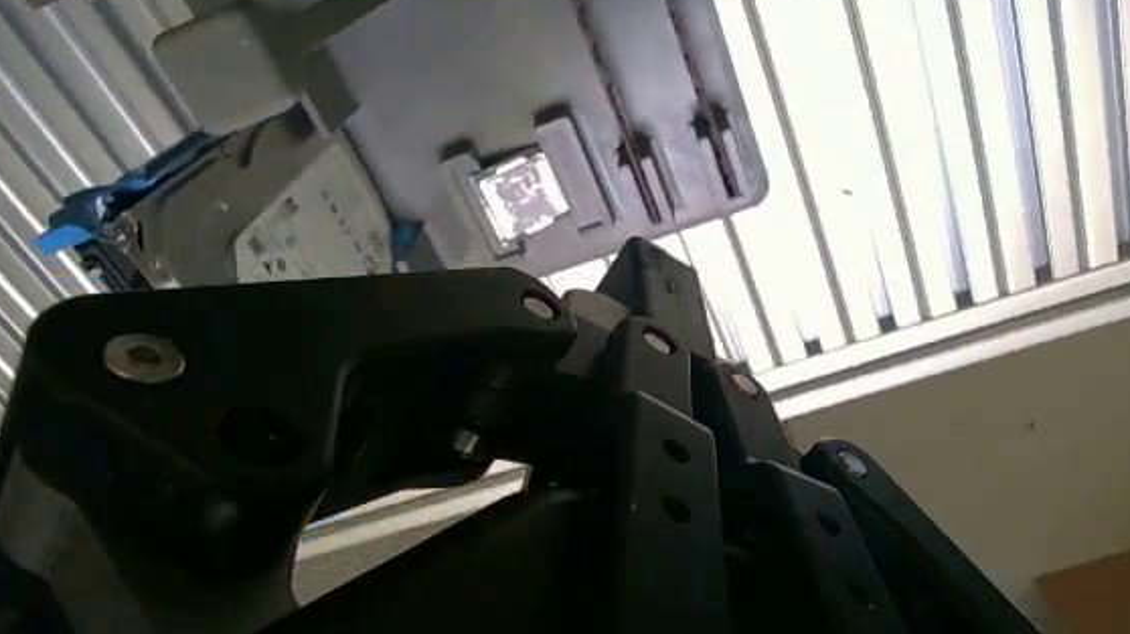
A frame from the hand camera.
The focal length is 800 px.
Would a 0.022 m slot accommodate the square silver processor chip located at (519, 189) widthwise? No.
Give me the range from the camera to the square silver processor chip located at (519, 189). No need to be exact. 14 in, roughly.
